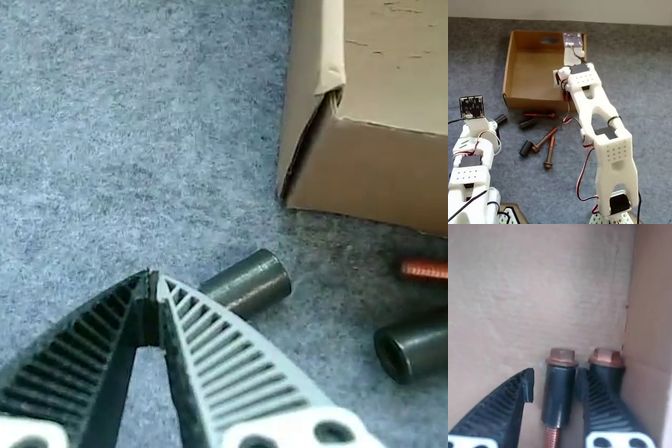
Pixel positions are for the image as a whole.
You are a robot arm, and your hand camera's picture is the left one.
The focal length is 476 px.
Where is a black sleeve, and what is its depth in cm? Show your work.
Location: (249, 282)
Endpoints: (234, 265), (260, 310)
Apparent size = sqrt((260 - 234)^2 + (310 - 265)^2) = 52 px
Physical size ≈ 1.6 cm
Distance from the camera = focal length * physical size / apparent size = 476 * 1.6 / 52 = 14.6 cm
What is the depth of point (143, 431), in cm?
14.5
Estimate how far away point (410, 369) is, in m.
0.14
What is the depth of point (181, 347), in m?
0.10
